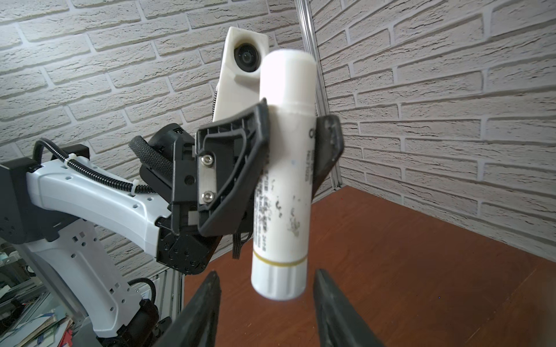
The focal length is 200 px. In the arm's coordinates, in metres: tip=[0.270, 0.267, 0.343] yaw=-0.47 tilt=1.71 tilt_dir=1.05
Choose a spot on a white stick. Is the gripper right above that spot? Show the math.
White stick: at (279, 225)
Where the gripper would land: (263, 280)
Offset right in the picture ≈ 0.017 m
Offset up in the picture ≈ -0.008 m, after correcting for the viewing angle (in raw pixels, the point is above the landing spot)
Picture right, in the arm's axes = (cos(yaw), sin(yaw)) = (cos(-0.47), sin(-0.47)) = (0.892, -0.453)
Picture up, in the arm's axes = (-sin(yaw), cos(yaw)) = (0.453, 0.892)
Move = offset right × picture right + offset up × picture up = 0.017 × (0.892, -0.453) + (-0.008) × (0.453, 0.892) = (0.012, -0.015) m
Goal = tip + move = (0.270, 0.267) + (0.012, -0.015) = (0.282, 0.252) m
Distance to move = √(0.012² + (-0.015)²) = 0.019 m
Lined up (within 0.02 m)? 0.019 < 0.02, so yes
